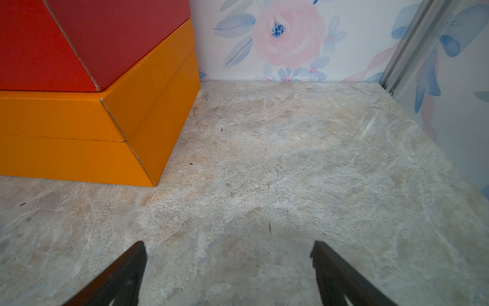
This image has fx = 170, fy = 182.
I need to move sideways to line up with the bottom orange shoebox, and the move is 0.125 meters left.
Counting only the direction the gripper points, the bottom orange shoebox is ahead of the jaw tips by 0.082 meters.
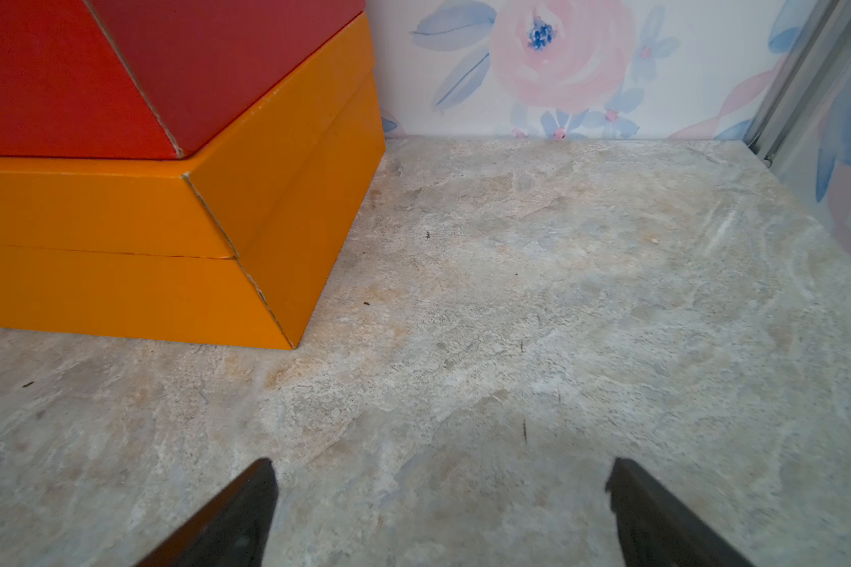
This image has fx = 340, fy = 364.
I need to move sideways to line up with the bottom orange shoebox, and the move is 0.125 meters left.
Counting only the direction the gripper points, the bottom orange shoebox is ahead of the jaw tips by 0.082 meters.
